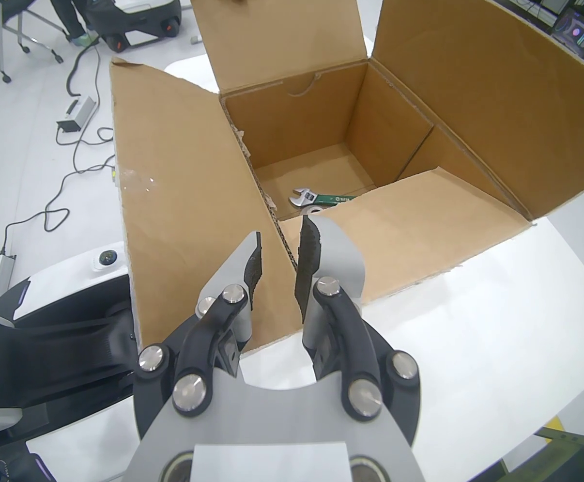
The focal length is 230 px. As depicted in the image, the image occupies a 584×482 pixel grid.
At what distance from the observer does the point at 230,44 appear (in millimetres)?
264

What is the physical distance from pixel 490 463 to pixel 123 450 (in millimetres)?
699

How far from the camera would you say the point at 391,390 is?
0.064m

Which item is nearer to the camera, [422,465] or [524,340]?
[422,465]

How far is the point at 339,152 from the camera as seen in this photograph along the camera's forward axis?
45.3 centimetres

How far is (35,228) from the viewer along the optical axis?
3.306 ft

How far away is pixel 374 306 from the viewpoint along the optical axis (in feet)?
1.110

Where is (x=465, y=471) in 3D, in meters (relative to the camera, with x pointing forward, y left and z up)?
(0.261, -0.212, -0.281)

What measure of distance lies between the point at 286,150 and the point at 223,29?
201mm

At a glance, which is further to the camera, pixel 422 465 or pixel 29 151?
pixel 29 151

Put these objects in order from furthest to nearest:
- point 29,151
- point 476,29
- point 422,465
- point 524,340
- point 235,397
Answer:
point 29,151, point 524,340, point 422,465, point 476,29, point 235,397

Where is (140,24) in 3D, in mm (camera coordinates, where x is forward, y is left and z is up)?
(1488, 1095, 1563)

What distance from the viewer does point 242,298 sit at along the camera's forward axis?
0.084 metres

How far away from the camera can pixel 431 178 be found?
256 mm

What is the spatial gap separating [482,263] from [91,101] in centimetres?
207.0

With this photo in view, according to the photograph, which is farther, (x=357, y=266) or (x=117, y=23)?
(x=117, y=23)

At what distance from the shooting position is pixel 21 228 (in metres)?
1.005

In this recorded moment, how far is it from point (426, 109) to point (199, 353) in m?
0.328

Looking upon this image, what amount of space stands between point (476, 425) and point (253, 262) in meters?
0.382

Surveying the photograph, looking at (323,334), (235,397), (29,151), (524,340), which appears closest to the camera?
(235,397)

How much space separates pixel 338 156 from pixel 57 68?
98.29 inches

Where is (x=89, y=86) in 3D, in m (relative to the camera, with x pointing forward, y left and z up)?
(1.443, 1.412, 1.076)

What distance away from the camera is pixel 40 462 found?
438mm
